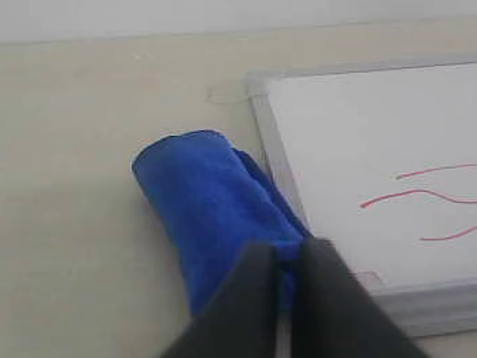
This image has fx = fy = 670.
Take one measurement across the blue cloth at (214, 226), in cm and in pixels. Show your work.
Actual span ≈ 7.6 cm
Opposite edges: (172, 244), (284, 198)
Apparent span = sqrt((284 - 172)^2 + (244 - 198)^2) = 121 px
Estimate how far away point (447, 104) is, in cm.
55.4
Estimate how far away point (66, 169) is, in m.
0.48
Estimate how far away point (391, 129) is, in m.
0.52
